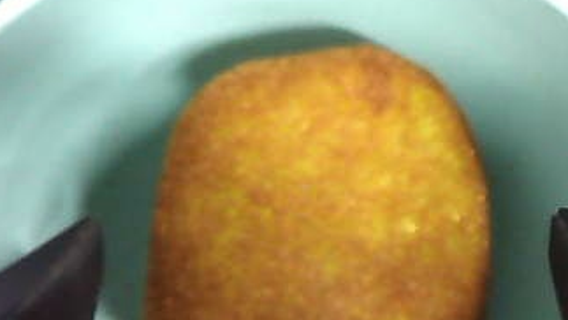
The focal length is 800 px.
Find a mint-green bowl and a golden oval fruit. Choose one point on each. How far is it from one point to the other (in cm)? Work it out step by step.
Mint-green bowl: at (16, 134), depth ≈ 12.4 cm
Golden oval fruit: at (317, 254), depth ≈ 11.7 cm
Offset across the image ≈ 4.9 cm
Depth offset = 12.4 − 11.7 = 0.7 cm
Distance = √(offset across the image² + depth offset²) = √(4.9² + 0.7²) = 4.9 cm
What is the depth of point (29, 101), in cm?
12.1
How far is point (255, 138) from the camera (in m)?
0.123
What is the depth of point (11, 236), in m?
0.132
